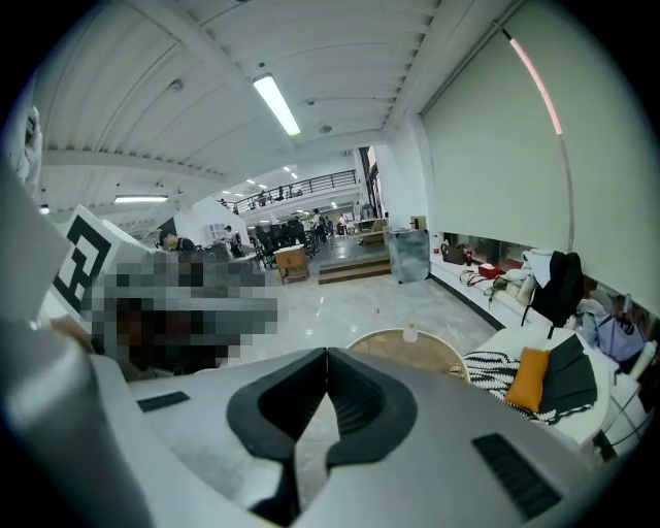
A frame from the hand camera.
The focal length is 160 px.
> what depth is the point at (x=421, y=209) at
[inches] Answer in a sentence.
From the viewpoint of this photo, the point at (x=421, y=209) is 84.9 inches away.
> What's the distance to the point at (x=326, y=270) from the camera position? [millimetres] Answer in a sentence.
Measured from the camera, the point at (x=326, y=270) is 3213 millimetres away.
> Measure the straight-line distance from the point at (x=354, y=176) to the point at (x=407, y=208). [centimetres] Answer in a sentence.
Between the point at (x=354, y=176) and the point at (x=407, y=208), the distance is 256.2 centimetres.
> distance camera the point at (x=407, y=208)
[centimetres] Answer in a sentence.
The camera sees the point at (x=407, y=208) at a depth of 261.6 centimetres.
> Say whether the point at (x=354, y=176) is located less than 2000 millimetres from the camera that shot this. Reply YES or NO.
NO
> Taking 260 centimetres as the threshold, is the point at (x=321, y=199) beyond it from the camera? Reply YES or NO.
YES
